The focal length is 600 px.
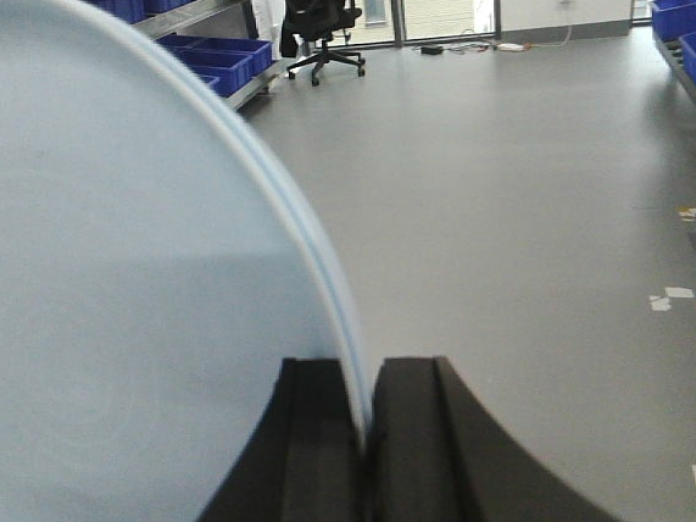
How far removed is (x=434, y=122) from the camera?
3.251m

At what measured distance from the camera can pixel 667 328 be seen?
1.588m

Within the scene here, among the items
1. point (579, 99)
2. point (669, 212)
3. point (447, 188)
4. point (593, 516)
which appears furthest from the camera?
point (579, 99)

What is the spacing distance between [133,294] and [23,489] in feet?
0.226

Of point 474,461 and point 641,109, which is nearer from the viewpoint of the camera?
point 474,461

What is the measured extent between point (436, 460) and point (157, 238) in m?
0.091

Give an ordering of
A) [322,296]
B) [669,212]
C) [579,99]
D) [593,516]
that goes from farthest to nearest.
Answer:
[579,99], [669,212], [322,296], [593,516]

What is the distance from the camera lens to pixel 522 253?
2.003m

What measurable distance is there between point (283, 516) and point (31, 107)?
12.7 centimetres

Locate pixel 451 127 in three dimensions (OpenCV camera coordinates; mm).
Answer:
(534, -691, 3137)

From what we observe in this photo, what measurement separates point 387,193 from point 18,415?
2412 millimetres

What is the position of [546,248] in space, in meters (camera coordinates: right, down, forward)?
(0.650, -0.043, 2.005)

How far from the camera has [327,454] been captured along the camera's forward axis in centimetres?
8.9

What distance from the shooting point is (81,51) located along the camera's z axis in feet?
0.452

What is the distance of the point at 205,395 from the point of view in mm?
154

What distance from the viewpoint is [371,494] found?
8.7cm

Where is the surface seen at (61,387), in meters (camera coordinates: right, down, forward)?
(-0.076, 0.033, 0.168)

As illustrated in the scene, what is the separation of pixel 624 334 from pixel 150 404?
1.633 meters

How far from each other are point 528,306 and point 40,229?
66.89 inches

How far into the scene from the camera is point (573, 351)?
156.8 centimetres

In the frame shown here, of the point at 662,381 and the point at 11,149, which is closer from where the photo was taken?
the point at 11,149

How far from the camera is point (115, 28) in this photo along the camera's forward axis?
0.402 feet

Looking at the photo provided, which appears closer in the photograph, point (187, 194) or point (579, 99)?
point (187, 194)
